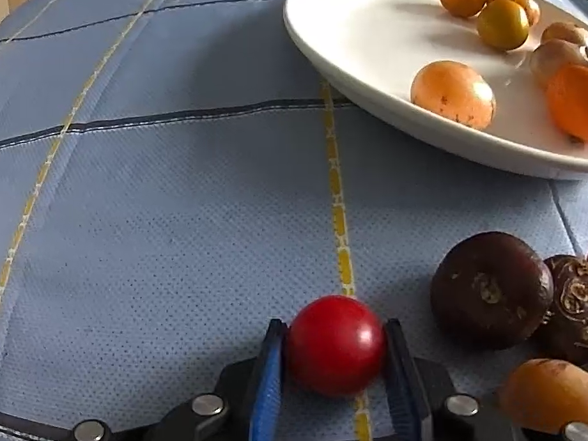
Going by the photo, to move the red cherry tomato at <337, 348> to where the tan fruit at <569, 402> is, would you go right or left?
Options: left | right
right
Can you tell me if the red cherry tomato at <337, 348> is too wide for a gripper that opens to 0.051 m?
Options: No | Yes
No
